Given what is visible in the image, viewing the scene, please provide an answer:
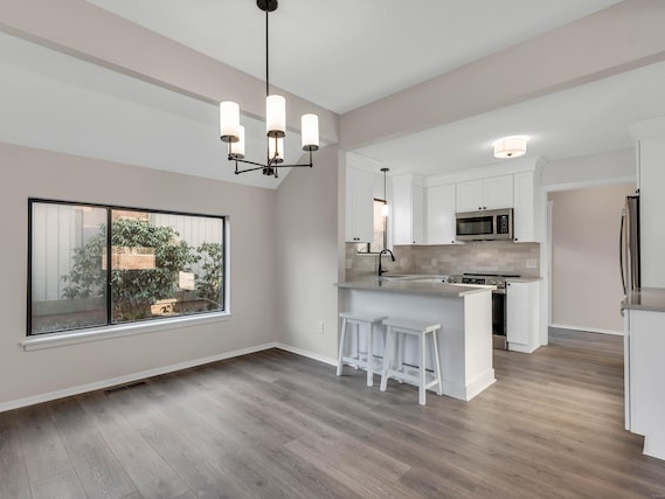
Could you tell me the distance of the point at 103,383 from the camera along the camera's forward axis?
313 cm

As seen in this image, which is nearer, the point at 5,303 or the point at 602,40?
the point at 602,40

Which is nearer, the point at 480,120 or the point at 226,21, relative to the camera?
the point at 226,21

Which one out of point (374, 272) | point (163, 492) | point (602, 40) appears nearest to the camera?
point (163, 492)

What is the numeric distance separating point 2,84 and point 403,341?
151 inches

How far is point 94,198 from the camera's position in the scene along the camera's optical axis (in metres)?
3.11

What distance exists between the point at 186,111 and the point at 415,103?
206 centimetres

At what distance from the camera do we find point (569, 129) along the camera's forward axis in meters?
3.61

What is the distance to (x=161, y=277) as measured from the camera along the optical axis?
3.72 meters

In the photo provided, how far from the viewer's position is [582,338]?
5.21 metres

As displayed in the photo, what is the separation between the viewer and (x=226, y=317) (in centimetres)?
408

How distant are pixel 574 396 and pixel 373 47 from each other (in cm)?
329

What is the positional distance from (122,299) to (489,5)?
12.7 feet

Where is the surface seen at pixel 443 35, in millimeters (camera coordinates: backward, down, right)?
(-2291, -1410, 728)

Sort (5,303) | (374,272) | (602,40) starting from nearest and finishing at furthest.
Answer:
1. (602,40)
2. (5,303)
3. (374,272)

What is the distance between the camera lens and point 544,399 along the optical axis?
299 cm

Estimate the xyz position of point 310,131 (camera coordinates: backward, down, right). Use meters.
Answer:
(-2.06, -0.71, -0.14)

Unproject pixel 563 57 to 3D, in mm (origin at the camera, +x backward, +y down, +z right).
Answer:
(-2233, -1214, 1461)

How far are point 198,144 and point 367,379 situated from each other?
9.58 ft

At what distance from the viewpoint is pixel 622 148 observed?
169 inches

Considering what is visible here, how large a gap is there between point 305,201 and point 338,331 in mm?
1580

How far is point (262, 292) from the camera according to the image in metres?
4.49
